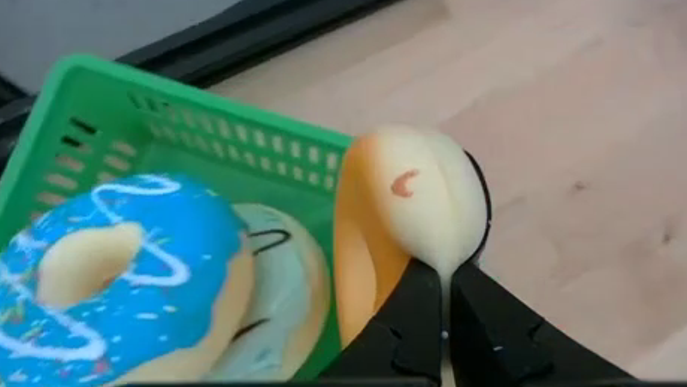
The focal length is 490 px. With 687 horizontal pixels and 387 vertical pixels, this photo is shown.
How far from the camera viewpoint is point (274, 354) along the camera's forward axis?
0.503 ft

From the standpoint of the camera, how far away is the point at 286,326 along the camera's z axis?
0.16m

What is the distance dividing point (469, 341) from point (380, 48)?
0.18 metres

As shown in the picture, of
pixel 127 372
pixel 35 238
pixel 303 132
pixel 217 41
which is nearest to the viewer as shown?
pixel 127 372

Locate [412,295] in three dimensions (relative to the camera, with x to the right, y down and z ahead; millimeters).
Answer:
(12, 18, 84)

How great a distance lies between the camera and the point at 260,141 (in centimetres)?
18.5

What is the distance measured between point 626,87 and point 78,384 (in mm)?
257

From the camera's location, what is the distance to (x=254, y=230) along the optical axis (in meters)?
0.17

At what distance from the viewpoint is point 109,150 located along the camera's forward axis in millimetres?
198

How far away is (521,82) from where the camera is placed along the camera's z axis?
23.3cm

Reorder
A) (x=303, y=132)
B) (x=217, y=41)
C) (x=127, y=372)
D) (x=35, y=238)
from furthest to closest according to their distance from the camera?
(x=217, y=41)
(x=303, y=132)
(x=35, y=238)
(x=127, y=372)

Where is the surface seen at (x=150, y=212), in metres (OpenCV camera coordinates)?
(-0.054, 0.006, 0.143)

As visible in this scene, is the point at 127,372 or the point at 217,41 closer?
the point at 127,372

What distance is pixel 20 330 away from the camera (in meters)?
0.13

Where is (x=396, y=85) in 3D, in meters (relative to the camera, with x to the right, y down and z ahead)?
(0.026, -0.052, 0.231)

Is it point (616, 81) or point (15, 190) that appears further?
point (616, 81)

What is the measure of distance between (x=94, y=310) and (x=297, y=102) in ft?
0.43

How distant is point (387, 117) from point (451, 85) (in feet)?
0.12

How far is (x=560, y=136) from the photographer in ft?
0.75

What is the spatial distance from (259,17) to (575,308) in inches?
7.70

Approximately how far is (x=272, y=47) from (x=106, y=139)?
81 mm

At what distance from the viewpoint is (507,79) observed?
9.17 inches

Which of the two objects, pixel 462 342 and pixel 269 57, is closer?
pixel 462 342
